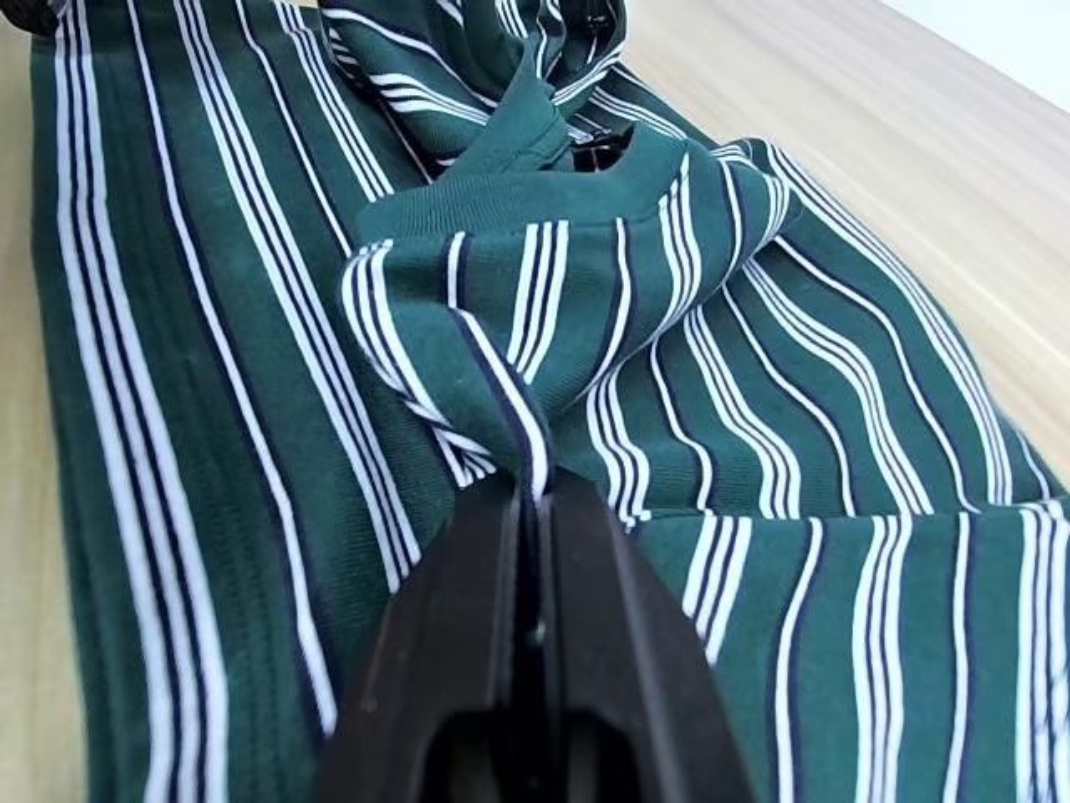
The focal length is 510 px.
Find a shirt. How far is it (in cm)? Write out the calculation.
Pixel: (261, 184)
Endpoints: (54, 400), (992, 400)
Span in pixels = 992 - 54 = 938 px
True span: about 27.1 cm
Depth = focal length * true span / span in pixels = 510 * 27.1 / 938 = 14.7 cm
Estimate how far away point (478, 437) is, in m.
0.099
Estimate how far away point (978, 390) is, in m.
0.173
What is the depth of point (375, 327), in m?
0.114
